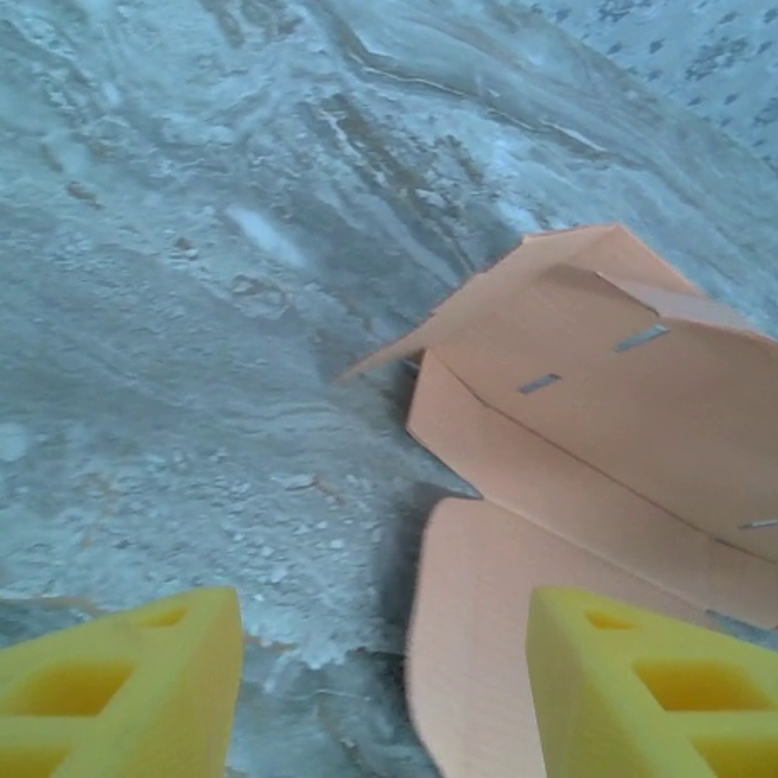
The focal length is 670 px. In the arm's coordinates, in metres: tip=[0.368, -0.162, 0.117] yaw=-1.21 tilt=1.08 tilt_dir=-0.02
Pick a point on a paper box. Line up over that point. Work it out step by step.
Paper box: at (660, 461)
Where the gripper would land: (156, 676)
Offset right in the picture ≈ 0.183 m
Offset up in the picture ≈ 0.087 m
Picture right, in the arm's axes = (cos(yaw), sin(yaw)) = (cos(-1.21), sin(-1.21)) = (0.353, -0.936)
Picture up, in the arm's axes = (-sin(yaw), cos(yaw)) = (0.936, 0.353)
Move = offset right * picture right + offset up * picture up = 0.183 * (0.353, -0.936) + 0.087 * (0.936, 0.353) = (0.146, -0.141) m
Goal = tip + move = (0.368, -0.162) + (0.146, -0.141) = (0.514, -0.303) m
Length of the move = sqrt(0.146^2 + (-0.141)^2) = 0.203 m
Lined up to begin with (within 0.02 m)? 0.203 >= 0.02, so no
